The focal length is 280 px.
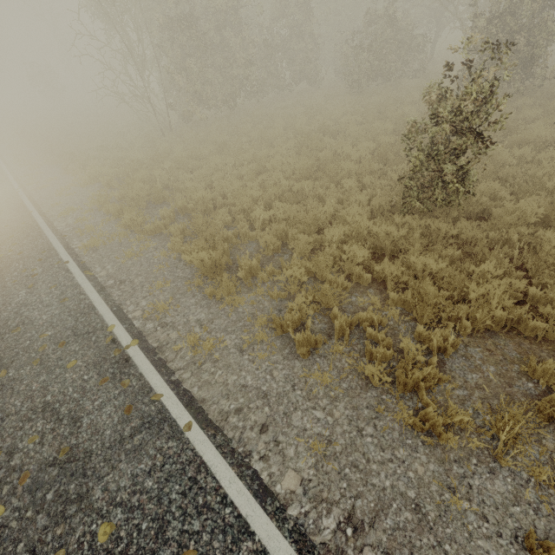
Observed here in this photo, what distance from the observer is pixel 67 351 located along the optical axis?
15.2ft

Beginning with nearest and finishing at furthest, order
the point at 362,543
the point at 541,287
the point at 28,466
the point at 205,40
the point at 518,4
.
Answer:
the point at 362,543
the point at 28,466
the point at 541,287
the point at 518,4
the point at 205,40

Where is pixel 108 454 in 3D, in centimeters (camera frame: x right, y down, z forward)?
(-202, 212, 332)

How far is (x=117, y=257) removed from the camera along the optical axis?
6.90 m

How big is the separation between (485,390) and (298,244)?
398 cm

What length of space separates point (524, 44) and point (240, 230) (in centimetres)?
1315

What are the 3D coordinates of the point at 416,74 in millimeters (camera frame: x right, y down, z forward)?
(8879, -12973, 17703)

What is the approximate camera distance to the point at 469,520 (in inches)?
104

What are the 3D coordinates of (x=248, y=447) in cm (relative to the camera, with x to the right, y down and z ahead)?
(-35, 204, 333)

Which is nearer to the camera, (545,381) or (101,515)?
(101,515)

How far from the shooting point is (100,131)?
1908cm

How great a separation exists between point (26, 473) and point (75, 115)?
3164 cm

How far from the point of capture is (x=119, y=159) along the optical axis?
43.3 feet

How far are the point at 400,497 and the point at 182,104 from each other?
17.3 meters

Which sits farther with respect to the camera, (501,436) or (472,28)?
(472,28)

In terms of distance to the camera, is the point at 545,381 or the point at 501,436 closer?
the point at 501,436

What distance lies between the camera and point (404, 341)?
12.1 ft

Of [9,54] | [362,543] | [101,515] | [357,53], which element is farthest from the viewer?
[9,54]

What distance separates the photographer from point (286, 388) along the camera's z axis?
3.85m

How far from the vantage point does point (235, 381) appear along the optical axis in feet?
13.3

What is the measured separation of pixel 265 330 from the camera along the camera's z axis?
4652mm

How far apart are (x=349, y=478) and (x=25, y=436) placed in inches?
161

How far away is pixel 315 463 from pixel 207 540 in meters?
1.27
